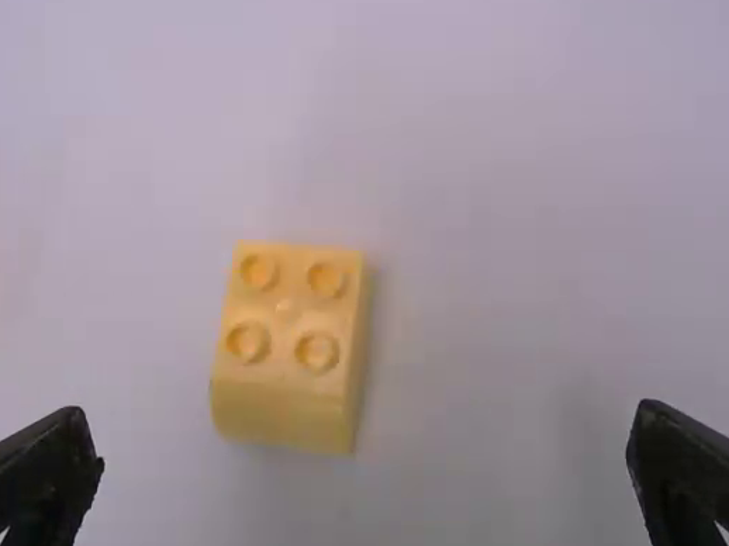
The forward distance from the fingertips along the gripper's axis to the yellow block at (286, 386) is 25 mm.
To center on the yellow block at (286, 386), the arm must translate left.
